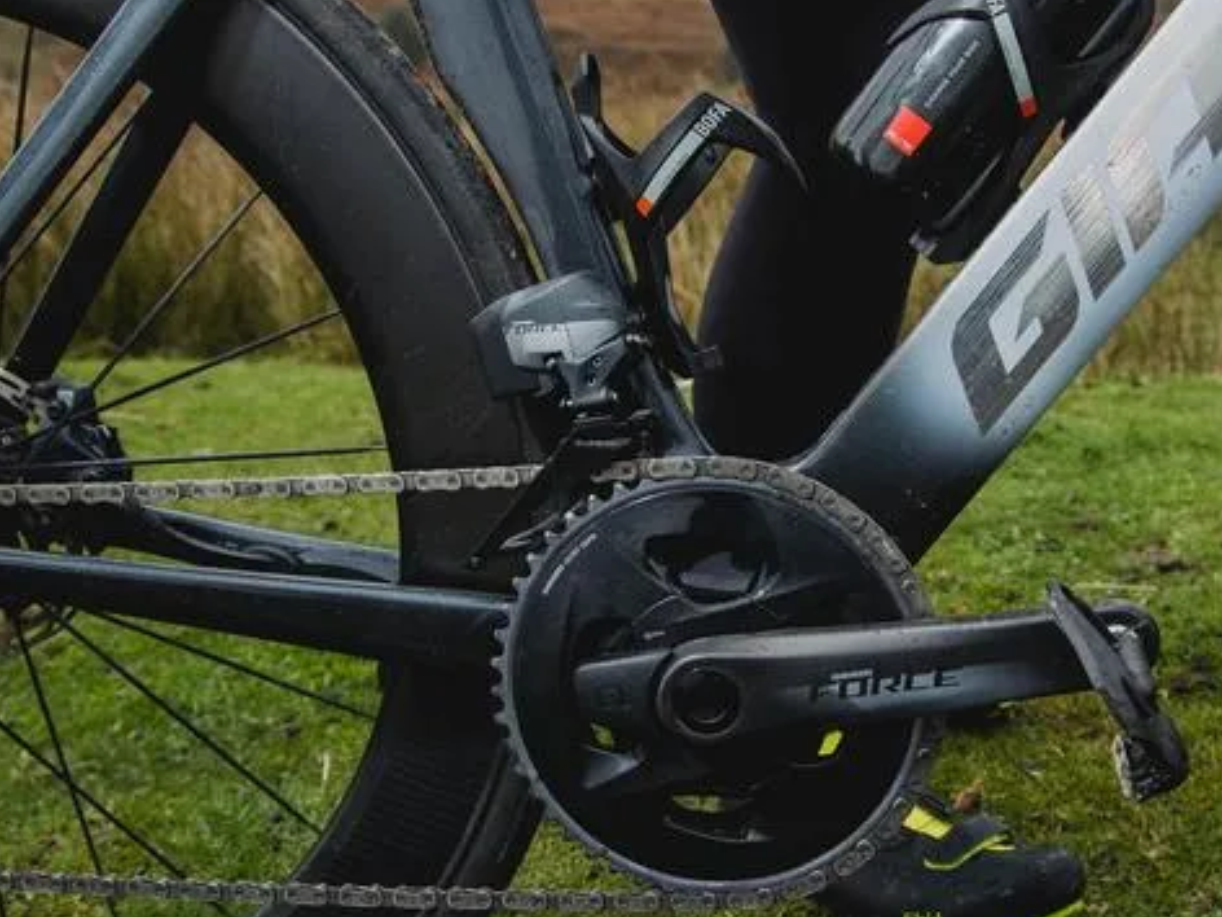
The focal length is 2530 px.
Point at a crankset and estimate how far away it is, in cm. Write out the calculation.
Pixel: (772, 679)
Endpoints: (498, 669), (1150, 685)
Span in pixels = sqrt((1150 - 498)**2 + (685 - 669)**2) = 652 px
Actual span ~ 29.7 cm
Depth = focal length * actual span / span in pixels = 2530 * 29.7 / 652 = 115.2 cm
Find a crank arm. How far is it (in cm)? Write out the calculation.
Pixel: (832, 677)
Endpoints: (578, 698), (1143, 615)
Span in pixels = sqrt((1143 - 578)**2 + (698 - 615)**2) = 571 px
Actual span ~ 25.7 cm
Depth = focal length * actual span / span in pixels = 2530 * 25.7 / 571 = 113.9 cm
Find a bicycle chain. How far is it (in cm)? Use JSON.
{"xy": [350, 892], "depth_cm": 118.5}
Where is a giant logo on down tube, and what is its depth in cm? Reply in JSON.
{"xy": [1215, 125], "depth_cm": 111.5}
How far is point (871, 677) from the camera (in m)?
1.140
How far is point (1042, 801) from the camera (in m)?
1.577
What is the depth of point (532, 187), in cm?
115.8
